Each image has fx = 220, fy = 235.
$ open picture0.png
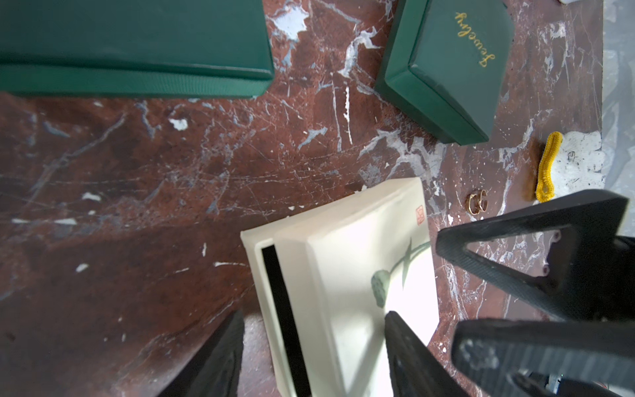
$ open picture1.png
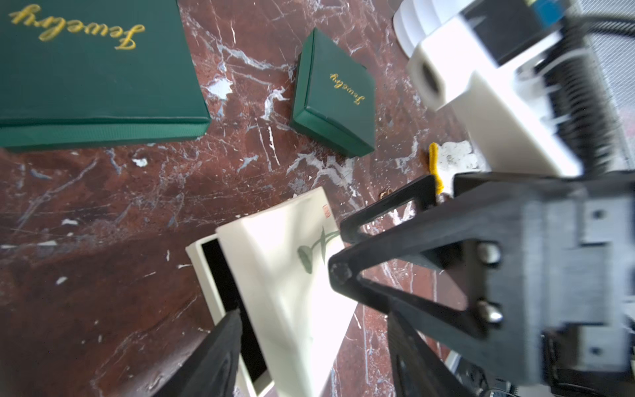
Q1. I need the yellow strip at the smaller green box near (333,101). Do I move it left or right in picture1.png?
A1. Left.

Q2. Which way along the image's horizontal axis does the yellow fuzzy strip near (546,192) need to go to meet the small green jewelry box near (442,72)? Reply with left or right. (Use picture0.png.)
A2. Left.

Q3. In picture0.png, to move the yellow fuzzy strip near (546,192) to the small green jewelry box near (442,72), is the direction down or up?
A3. Up.

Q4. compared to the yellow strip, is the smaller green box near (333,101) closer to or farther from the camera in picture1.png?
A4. Closer.

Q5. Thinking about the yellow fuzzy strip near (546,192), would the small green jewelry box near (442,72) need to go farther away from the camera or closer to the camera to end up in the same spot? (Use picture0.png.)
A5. Farther.

